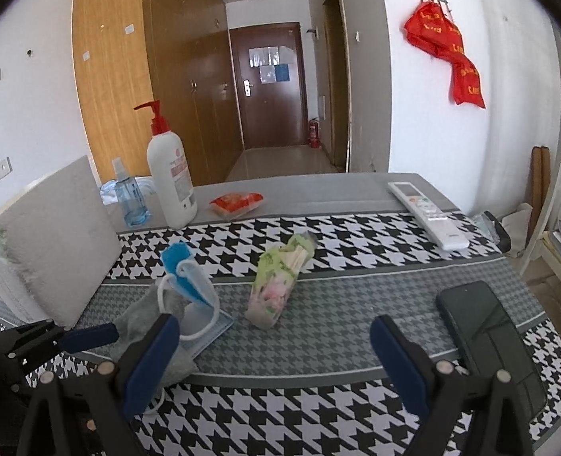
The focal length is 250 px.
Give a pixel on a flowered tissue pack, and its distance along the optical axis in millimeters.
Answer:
[278, 287], 189 millimeters

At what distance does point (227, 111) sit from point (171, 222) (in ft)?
9.416

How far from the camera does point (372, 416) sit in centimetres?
12.1

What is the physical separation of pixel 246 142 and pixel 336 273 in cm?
376.9

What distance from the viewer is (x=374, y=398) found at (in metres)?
0.133

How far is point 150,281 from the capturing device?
259 mm

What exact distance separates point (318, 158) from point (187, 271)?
10.227 feet

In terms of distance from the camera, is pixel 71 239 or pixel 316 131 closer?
pixel 71 239

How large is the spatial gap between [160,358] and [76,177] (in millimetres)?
274

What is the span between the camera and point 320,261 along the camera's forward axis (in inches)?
10.47

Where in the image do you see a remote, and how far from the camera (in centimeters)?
(429, 216), 29.2 centimeters

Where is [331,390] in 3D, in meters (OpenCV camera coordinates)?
(0.038, 0.116, 0.144)

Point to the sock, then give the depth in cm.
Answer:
(139, 315), 16.0 cm

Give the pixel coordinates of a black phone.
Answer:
(489, 335)

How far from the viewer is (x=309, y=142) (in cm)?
353.9

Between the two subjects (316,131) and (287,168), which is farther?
(316,131)

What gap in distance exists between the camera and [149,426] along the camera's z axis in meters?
0.116

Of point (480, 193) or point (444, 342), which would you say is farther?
point (480, 193)

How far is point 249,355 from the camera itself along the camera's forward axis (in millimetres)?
175

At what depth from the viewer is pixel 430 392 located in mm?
53

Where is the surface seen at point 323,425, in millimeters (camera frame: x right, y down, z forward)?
(30, 131, 121)
